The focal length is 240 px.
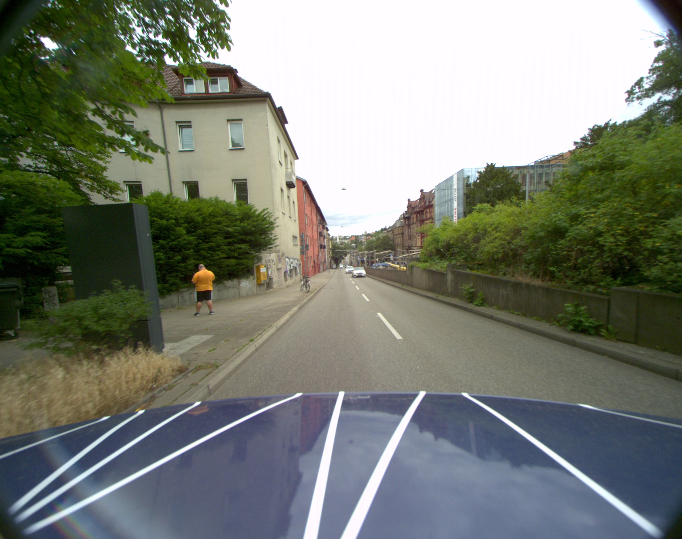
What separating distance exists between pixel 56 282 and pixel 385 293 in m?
13.8

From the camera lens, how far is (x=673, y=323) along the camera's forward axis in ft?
10.8

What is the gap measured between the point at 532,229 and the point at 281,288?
14.0m

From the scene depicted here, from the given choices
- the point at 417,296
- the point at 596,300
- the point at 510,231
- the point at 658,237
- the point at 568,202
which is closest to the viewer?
the point at 658,237

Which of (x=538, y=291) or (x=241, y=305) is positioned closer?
(x=538, y=291)

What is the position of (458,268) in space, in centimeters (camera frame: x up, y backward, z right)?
(14, -985, 476)

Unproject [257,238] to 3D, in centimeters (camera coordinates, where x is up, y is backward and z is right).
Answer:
(170, -1198, -424)

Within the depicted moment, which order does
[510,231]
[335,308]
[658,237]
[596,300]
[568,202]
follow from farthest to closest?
[335,308]
[510,231]
[568,202]
[596,300]
[658,237]

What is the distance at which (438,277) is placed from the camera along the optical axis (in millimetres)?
11253

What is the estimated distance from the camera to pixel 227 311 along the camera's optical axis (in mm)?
9053

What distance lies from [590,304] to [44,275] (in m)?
13.3

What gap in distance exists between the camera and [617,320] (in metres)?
4.02

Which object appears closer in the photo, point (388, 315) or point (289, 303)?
point (388, 315)

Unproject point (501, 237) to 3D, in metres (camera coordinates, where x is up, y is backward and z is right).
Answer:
(1.05, -7.33, 4.89)

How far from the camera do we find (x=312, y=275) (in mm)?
35215

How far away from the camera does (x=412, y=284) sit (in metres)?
15.4

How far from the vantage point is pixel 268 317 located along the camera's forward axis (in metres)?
7.92

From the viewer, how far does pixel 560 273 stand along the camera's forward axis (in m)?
6.37

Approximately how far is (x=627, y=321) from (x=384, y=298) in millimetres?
9211

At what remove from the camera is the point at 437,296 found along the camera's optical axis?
11494 mm

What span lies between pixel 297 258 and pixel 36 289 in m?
17.1

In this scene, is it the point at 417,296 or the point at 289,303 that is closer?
the point at 289,303

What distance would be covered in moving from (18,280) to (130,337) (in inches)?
269
